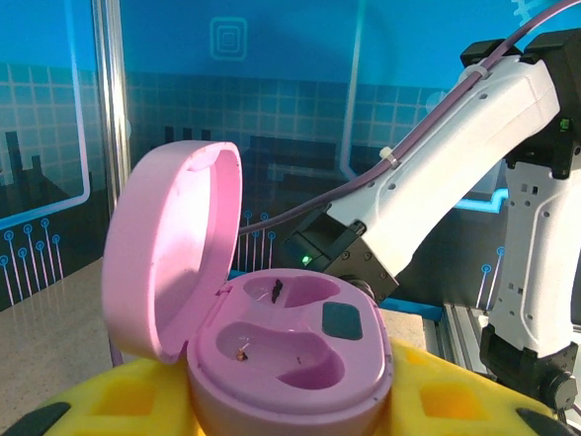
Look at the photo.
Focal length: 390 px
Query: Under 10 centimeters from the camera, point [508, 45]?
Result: No.
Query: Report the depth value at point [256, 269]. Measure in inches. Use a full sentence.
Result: From the lens, point [256, 269] is about 34 inches away.
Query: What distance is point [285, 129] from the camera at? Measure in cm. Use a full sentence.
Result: The z-distance from the camera to point [285, 129] is 76 centimeters.
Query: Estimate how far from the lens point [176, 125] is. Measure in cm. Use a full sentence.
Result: In this image, the depth of point [176, 125] is roughly 81 centimeters.
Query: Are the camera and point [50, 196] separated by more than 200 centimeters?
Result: No.
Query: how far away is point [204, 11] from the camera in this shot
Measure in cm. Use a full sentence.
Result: The distance from the camera to point [204, 11] is 73 centimeters.
